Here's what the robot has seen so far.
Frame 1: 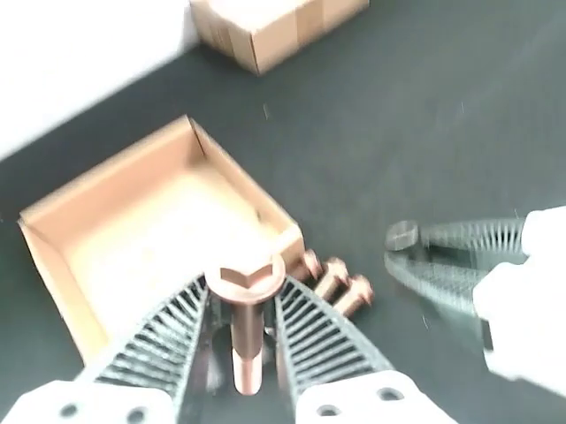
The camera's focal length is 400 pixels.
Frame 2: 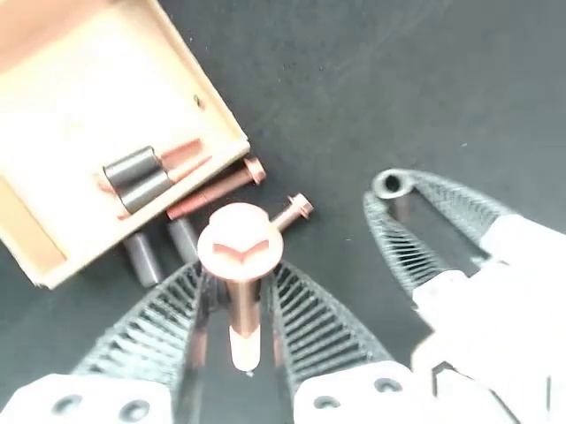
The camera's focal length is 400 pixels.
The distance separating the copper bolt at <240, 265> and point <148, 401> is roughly 4.3 centimetres.
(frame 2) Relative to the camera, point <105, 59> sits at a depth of 27.7 centimetres.
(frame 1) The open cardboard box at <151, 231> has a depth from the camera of 33.5 centimetres.
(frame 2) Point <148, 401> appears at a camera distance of 7.0 centimetres.
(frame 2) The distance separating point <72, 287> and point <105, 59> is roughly 15.9 centimetres.
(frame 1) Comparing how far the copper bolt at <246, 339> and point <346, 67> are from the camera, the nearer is the copper bolt at <246, 339>.
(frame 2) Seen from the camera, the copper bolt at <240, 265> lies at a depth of 10.8 centimetres.
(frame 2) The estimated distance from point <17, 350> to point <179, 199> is 15.4 centimetres.
